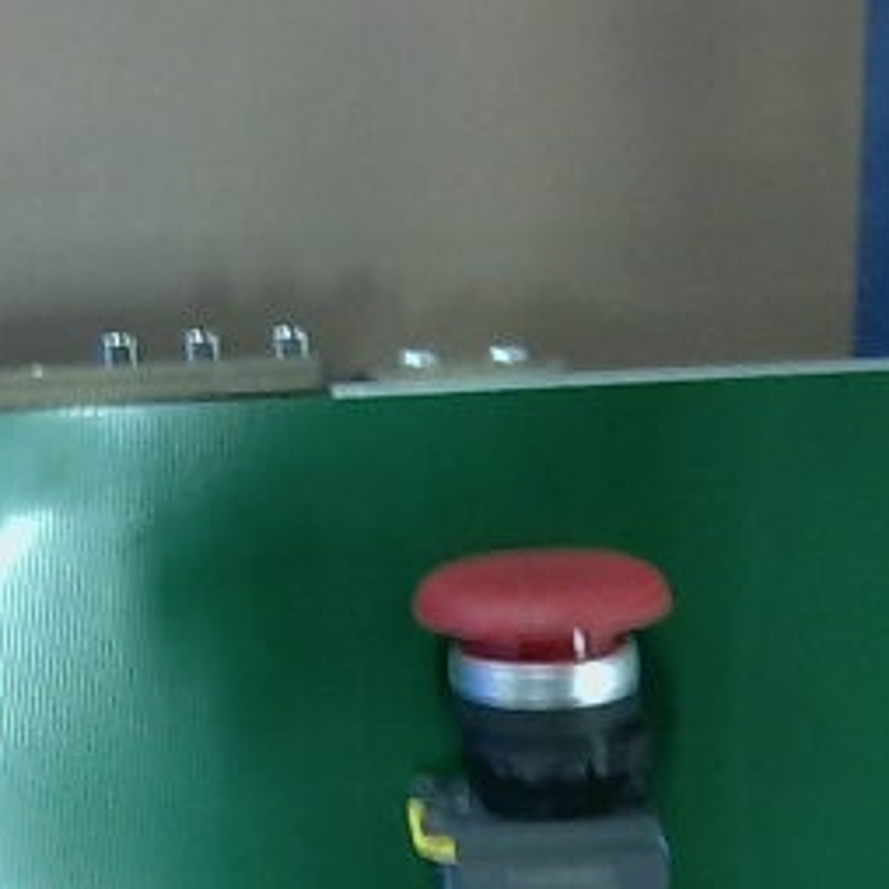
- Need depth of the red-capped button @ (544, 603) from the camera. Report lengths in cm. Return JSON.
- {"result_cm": 26.2}
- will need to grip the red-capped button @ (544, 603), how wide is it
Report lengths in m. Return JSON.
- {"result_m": 0.019}
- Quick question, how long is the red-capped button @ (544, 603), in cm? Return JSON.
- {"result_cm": 4.2}
